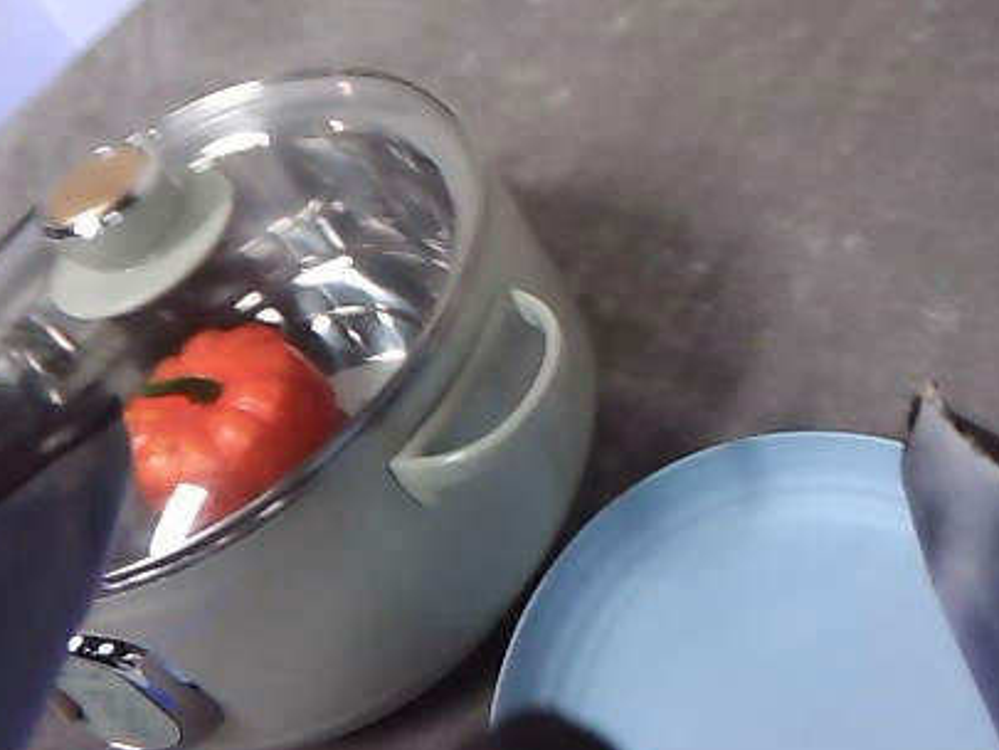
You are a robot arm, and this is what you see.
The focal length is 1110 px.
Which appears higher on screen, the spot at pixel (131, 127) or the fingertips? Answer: the spot at pixel (131, 127)
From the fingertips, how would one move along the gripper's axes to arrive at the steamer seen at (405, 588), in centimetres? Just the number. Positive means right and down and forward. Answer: [-3.6, 16.8, 17.2]
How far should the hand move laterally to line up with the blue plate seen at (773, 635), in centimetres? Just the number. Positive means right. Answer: 8.5
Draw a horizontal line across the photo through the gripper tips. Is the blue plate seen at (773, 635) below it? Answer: yes
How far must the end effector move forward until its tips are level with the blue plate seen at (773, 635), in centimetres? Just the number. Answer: 18.0
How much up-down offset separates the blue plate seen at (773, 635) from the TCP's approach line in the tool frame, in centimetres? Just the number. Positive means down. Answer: 19.4
